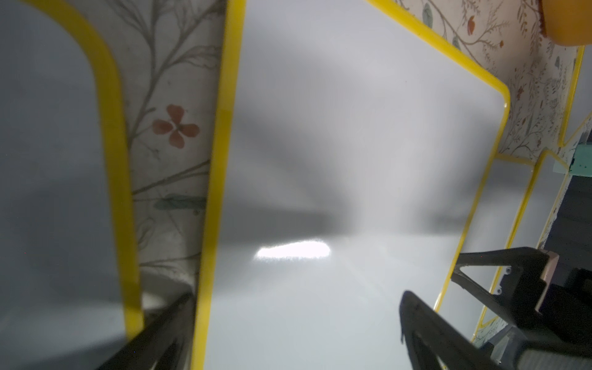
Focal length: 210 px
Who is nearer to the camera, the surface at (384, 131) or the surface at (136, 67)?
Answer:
surface at (136, 67)
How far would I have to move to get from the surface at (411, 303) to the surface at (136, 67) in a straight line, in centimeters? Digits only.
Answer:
13.0
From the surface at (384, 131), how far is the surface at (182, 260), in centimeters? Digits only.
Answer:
12.0
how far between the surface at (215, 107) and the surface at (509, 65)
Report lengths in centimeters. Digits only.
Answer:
27.2
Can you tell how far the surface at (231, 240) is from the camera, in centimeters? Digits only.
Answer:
9.5
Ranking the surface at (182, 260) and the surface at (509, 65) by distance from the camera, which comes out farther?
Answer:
surface at (509, 65)
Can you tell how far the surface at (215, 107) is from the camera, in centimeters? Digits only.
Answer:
8.2
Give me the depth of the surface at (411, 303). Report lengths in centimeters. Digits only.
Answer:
8.5
